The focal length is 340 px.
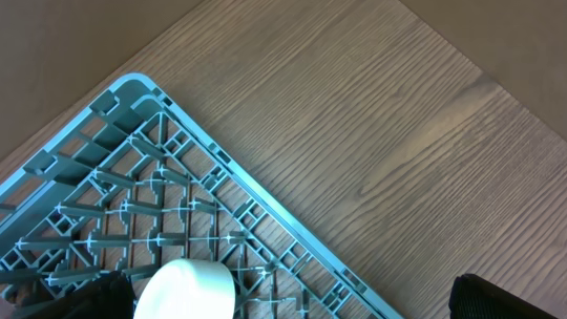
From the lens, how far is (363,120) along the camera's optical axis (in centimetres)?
47.4

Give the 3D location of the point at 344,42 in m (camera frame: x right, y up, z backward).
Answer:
(0.091, 0.173, -0.504)

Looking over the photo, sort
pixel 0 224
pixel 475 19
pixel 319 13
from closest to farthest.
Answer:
pixel 0 224 → pixel 475 19 → pixel 319 13

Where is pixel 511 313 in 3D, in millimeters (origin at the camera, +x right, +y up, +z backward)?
(47, -32, -68)

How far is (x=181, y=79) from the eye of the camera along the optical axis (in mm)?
502

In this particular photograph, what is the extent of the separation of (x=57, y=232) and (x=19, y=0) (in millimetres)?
272

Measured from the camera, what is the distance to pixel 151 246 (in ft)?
1.439

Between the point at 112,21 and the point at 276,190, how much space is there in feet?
1.007

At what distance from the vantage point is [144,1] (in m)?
0.460

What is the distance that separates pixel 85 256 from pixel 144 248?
7.5 centimetres

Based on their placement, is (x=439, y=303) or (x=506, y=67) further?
(x=506, y=67)

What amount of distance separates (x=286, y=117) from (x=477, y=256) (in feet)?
1.015

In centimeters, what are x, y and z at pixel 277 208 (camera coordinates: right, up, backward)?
(-0.6, -5.0, -34.5)

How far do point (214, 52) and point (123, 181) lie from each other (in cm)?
22.4

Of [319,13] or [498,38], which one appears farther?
[319,13]

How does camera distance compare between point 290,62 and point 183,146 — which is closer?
point 183,146

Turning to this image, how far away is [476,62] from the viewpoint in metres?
0.479

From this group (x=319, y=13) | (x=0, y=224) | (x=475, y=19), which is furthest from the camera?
(x=319, y=13)

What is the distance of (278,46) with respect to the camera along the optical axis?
50.8 cm

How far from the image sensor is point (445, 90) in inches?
18.82

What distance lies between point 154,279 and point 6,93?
30.1cm

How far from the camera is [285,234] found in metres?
0.435

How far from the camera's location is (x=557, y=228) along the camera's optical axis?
42.5 cm
